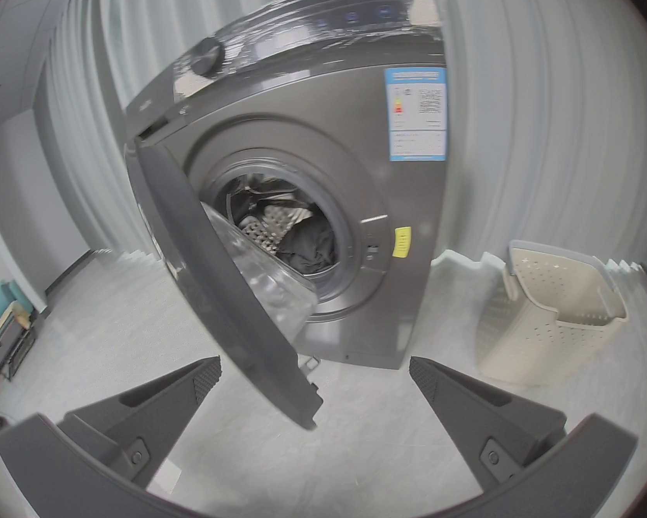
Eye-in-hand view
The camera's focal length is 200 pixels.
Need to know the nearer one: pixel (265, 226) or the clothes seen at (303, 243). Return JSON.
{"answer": "clothes seen at (303, 243)"}
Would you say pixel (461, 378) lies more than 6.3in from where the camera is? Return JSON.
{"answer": false}
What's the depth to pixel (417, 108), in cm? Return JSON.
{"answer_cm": 18.5}
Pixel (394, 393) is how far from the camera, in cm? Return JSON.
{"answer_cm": 51.9}
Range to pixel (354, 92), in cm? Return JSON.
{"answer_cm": 19.1}
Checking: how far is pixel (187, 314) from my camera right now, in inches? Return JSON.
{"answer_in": 35.1}
